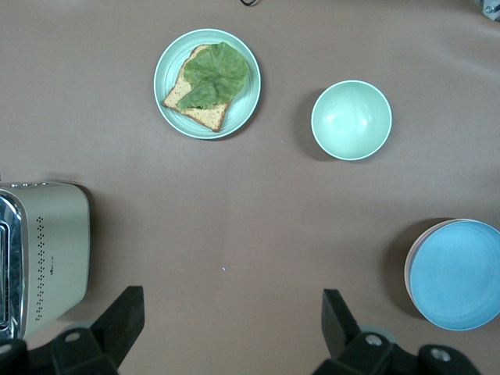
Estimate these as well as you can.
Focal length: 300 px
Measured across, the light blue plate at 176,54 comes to 7.8 inches.
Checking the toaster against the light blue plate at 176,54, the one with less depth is the toaster.
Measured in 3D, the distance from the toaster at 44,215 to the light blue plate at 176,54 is 14.2 inches.
